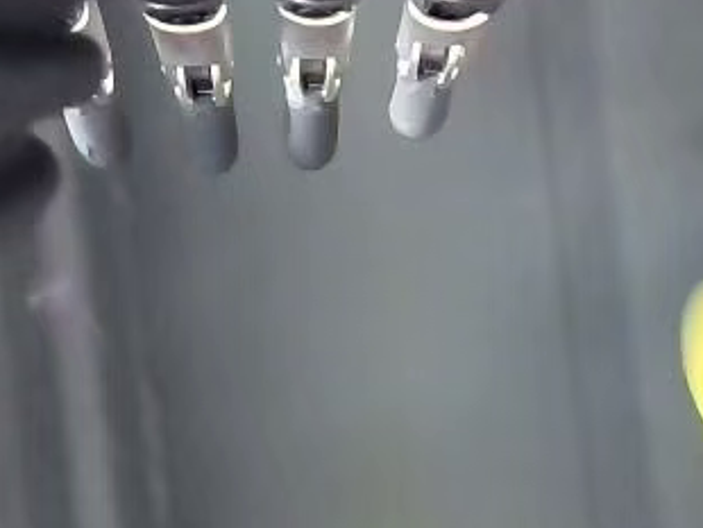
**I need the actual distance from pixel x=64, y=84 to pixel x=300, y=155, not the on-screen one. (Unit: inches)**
4.1

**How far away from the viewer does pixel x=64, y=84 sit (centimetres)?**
6.3

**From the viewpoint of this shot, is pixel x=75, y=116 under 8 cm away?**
no

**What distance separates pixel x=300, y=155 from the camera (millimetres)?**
165

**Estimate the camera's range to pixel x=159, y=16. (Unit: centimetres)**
12.9

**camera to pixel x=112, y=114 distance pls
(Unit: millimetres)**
190

